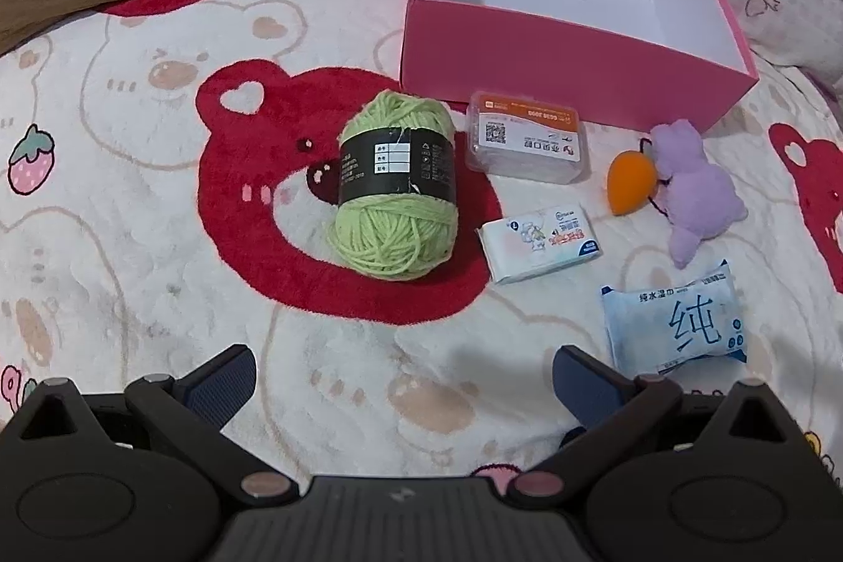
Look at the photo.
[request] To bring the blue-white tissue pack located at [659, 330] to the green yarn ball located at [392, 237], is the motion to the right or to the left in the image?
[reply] left
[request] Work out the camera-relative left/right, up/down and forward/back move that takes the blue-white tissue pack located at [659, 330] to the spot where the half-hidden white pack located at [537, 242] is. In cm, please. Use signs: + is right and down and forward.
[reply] [-8.7, -6.1, +2.5]
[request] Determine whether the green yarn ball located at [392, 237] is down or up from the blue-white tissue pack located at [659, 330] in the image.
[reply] up
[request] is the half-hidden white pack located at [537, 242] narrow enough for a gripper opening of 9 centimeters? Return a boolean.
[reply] True
